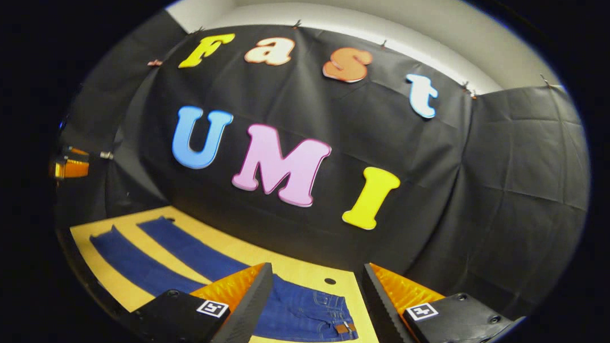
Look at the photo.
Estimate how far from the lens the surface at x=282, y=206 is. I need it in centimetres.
Estimated at 76.5 centimetres.
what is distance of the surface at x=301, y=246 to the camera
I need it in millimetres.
Around 774 millimetres.
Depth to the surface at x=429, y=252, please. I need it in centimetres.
Estimated at 68.5 centimetres.
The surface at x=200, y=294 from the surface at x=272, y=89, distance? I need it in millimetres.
Looks like 843 millimetres.
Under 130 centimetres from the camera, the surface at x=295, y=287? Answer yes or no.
yes
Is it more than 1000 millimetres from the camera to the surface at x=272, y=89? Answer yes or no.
no
